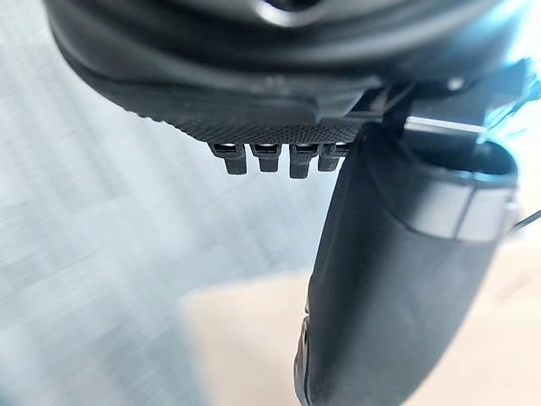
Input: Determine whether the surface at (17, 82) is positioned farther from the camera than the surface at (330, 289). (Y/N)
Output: Y
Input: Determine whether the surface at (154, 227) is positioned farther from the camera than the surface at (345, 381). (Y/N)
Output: Y
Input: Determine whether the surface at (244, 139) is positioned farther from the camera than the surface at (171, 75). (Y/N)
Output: Y
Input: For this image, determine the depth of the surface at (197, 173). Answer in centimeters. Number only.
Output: 73.5
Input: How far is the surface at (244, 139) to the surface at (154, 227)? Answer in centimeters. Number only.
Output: 62.2
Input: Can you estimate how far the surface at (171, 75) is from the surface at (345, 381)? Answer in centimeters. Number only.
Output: 7.9
